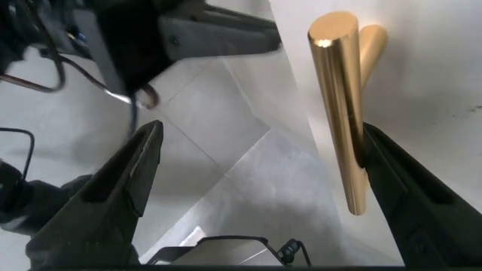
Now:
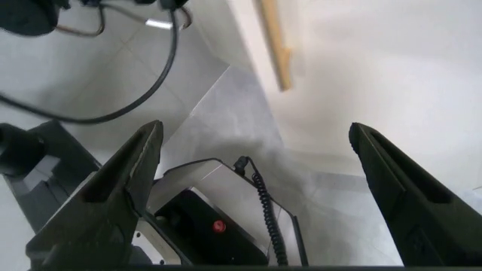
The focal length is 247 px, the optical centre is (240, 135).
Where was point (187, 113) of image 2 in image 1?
[222, 173]
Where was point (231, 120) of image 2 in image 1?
[269, 190]
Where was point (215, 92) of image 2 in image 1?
[254, 154]
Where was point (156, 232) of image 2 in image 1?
out of view
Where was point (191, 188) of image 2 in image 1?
out of view
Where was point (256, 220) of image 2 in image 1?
out of view
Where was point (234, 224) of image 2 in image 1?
out of view
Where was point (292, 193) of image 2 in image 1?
out of view
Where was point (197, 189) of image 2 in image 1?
out of view
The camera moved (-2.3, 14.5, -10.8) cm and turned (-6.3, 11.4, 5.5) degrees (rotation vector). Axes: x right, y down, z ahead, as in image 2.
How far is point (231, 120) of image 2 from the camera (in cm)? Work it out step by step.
In image 1: (269, 190)
Lens distortion: small
Corrected for the turn = (269, 190) rotated by (6.3, -11.4, -5.5) degrees = (223, 161)
Parallax in y = 161 - 120 = 41 px
Pixels from centre = 161 - 135 = 26 px
Depth = (focal length * move down - pixels from centre * move ahead) / parallax = (247 * 14.5 - 26 * (-10.8)) / 41 = (3581.5 - (-280.8)) / 41 = 3862.3 / 41 = 94.2 cm
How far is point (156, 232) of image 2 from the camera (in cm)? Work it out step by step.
In image 1: out of view, so can't triangulate
Estimated depth ≈ 44.6 cm
